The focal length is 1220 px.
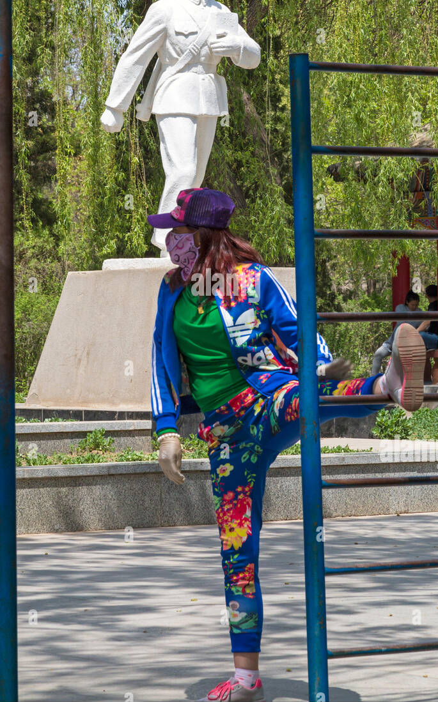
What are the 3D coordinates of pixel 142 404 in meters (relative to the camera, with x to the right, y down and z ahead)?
(-0.67, 0.46, 10.64)

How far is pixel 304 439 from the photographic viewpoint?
3.36 metres

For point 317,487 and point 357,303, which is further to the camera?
point 357,303

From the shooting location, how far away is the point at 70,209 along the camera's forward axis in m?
13.2

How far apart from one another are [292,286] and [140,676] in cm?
710

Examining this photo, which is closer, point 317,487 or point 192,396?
point 317,487

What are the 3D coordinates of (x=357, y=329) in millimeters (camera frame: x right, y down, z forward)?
(2728, -417, 24093)

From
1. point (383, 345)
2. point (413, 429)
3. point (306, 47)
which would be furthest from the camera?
point (306, 47)

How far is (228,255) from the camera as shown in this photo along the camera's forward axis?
399cm

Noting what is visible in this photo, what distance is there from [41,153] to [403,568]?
72.6ft

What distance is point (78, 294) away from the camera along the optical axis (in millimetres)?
11434

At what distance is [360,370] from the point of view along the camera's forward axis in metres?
20.4

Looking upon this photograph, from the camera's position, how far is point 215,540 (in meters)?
7.73

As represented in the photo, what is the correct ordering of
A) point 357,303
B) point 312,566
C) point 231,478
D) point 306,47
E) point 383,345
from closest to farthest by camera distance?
1. point 312,566
2. point 231,478
3. point 383,345
4. point 306,47
5. point 357,303

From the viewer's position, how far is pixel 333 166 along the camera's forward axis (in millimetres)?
15889

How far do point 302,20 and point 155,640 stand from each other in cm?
1022

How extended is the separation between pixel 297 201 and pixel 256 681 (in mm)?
1549

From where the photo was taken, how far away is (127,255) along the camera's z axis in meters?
15.2

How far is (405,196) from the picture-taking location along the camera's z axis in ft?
54.0

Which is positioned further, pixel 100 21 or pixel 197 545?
pixel 100 21

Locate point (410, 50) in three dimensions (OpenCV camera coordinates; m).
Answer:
(1.90, -2.99, 12.04)

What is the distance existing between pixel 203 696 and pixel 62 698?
46cm

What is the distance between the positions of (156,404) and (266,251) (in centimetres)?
1101
